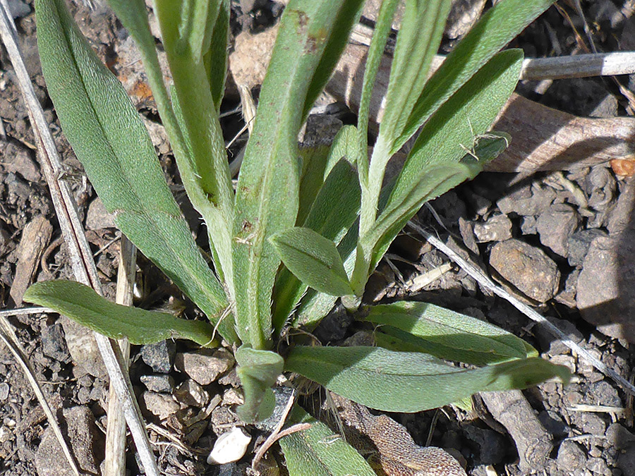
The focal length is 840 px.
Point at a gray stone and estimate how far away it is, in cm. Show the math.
Pixel: (526, 269)
Endpoints: (494, 245), (557, 291)
Span in the image = sqrt((557 - 494)**2 + (291 - 245)**2) = 78 px
Physical span ~ 2.0 cm
Distance = focal length * physical span / span in the image = 840 * 2.0 / 78 = 21.5 cm
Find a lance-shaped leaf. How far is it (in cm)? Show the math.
Pixel: (409, 376)
Endpoints: (284, 368), (566, 381)
Span in the image = sqrt((566 - 284)**2 + (381 - 368)**2) = 282 px
Physical span ~ 5.6 cm
Distance = focal length * physical span / span in the image = 840 * 5.6 / 282 = 16.7 cm
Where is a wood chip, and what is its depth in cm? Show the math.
Pixel: (29, 254)
Endpoints: (15, 304), (42, 216)
Span in the image = sqrt((42 - 15)**2 + (304 - 216)**2) = 92 px
Physical span ~ 2.4 cm
Distance = focal length * physical span / span in the image = 840 * 2.4 / 92 = 21.9 cm
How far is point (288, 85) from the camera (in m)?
0.155
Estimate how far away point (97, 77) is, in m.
0.191
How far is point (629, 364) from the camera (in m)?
0.213
